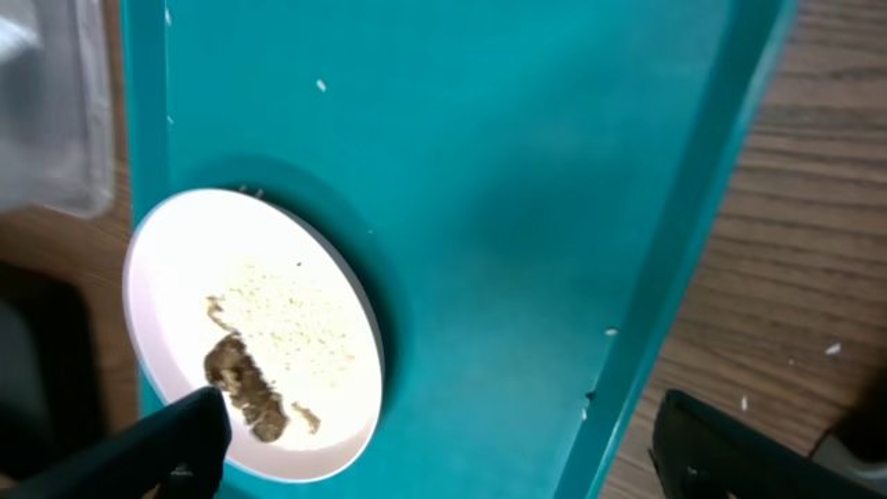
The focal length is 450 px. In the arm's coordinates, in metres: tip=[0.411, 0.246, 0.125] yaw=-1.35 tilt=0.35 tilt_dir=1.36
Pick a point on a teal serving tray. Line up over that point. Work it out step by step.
Teal serving tray: at (496, 137)
Spot straight below the gripper: (527, 251)
Offset right in the image ≈ -0.016 m
Offset up in the image ≈ 0.051 m
Image right, in the arm's axes = (cos(yaw), sin(yaw)) = (cos(-1.35), sin(-1.35)) = (0.219, -0.976)
Image up, in the arm's axes = (-sin(yaw), cos(yaw)) = (0.976, 0.219)
Move = offset right × image right + offset up × image up = -0.016 × (0.219, -0.976) + 0.051 × (0.976, 0.219) = (0.046, 0.027) m
New position = tip + move = (0.411, 0.246) + (0.046, 0.027) = (0.457, 0.273) m
Distance to move = √(0.046² + 0.027²) = 0.053 m
Lined up to begin with (within 0.02 m)? 0.053 ≥ 0.02, so no
